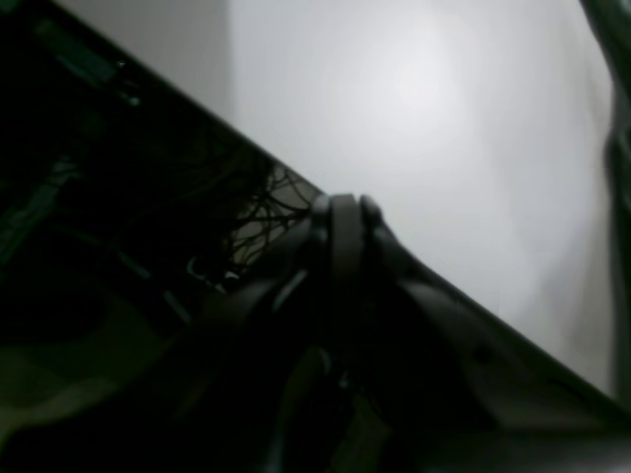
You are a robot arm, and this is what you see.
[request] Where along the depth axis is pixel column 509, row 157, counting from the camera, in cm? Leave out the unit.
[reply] 23.4
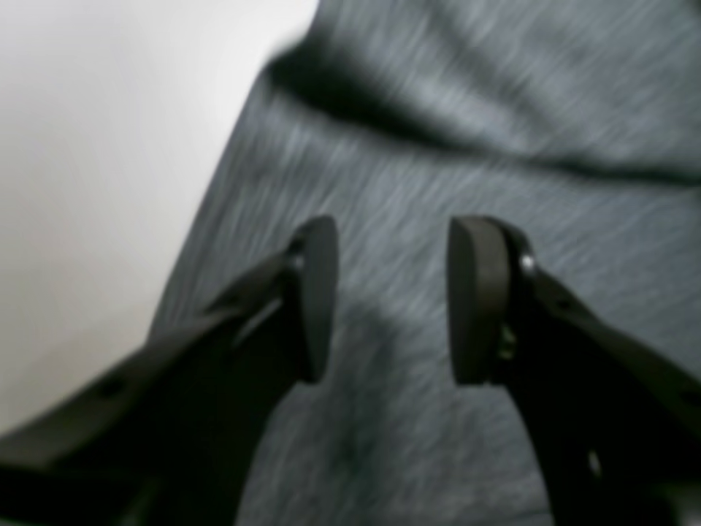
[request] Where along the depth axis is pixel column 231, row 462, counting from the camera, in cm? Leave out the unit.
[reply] 7.8
